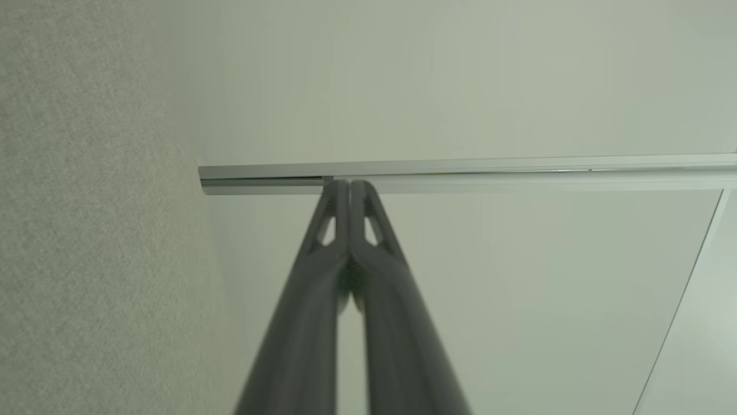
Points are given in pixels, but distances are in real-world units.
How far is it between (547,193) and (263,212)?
511mm

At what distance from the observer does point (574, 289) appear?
825 mm

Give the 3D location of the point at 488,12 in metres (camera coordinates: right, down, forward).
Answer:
(0.187, -0.301, 0.603)

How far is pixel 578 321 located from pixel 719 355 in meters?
0.342

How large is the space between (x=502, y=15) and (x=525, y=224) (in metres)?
0.369

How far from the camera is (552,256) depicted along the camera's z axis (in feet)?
2.579

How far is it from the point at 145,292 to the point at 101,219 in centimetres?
7.3

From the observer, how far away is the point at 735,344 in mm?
883

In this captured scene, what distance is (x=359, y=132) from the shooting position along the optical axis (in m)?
0.704

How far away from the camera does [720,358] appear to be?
90.5 cm

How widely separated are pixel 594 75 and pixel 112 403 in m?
0.750

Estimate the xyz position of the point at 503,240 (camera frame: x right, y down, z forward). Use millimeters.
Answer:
(252, 60, 771)

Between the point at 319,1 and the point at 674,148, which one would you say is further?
the point at 674,148

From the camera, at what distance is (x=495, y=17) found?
0.607m

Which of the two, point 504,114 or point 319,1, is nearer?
point 319,1

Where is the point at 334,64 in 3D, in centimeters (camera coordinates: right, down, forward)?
(-5.5, -23.3, 64.0)

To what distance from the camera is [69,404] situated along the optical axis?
0.217 meters

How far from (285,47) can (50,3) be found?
458 mm

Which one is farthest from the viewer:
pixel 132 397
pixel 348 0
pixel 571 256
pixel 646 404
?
pixel 646 404

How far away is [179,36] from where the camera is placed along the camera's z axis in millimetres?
605

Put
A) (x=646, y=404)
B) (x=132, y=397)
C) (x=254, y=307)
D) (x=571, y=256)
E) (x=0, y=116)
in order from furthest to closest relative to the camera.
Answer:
(x=646, y=404)
(x=254, y=307)
(x=571, y=256)
(x=132, y=397)
(x=0, y=116)

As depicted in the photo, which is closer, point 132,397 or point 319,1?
point 132,397

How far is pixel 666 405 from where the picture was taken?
3.211 feet
